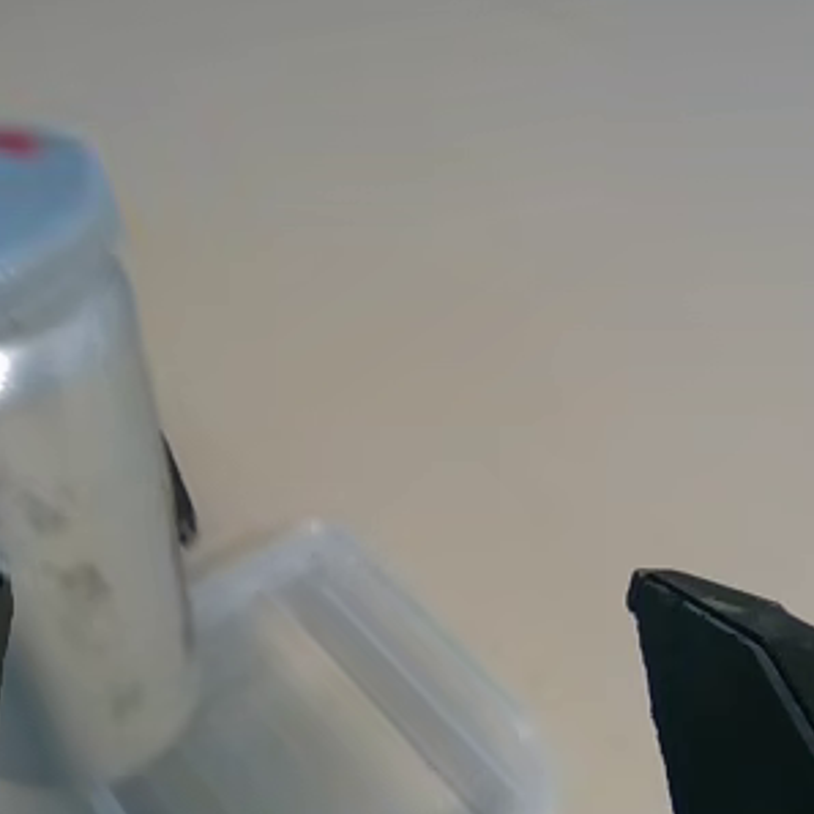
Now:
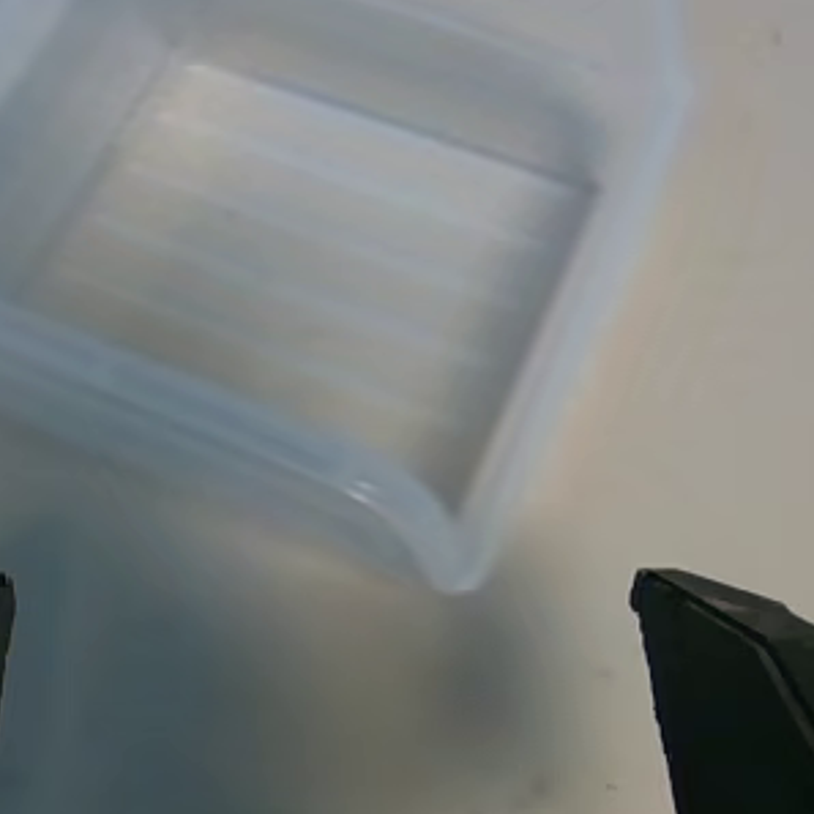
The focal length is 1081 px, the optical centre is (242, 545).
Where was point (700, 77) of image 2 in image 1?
[616, 760]
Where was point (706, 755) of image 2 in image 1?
on the gripper
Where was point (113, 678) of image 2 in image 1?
out of view
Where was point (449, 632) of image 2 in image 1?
out of view
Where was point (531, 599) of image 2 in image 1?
out of view
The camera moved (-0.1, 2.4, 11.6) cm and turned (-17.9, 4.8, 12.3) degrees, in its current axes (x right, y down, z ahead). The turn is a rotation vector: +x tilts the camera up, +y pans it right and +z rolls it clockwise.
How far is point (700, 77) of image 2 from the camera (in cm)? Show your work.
In image 1: (616, 760)
Lens distortion: small
Without the rotation = (616, 760) rotated by (17.9, -4.8, -12.3) degrees = (517, 347)
Shift in y = 347 - 77 = 270 px
Pixels from centre = 347 - 545 = -198 px
Depth = (focal length * move down - pixels from centre * move ahead) / shift = (1081 * 2.4 - (-198) * 11.6) / 270 = (2594.4 - (-2296.8)) / 270 = 4891.2 / 270 = 18.1 cm
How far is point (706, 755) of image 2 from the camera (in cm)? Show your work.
In image 1: it moves with the camera, so can't triangulate
Depth by eye ~ 10.2 cm
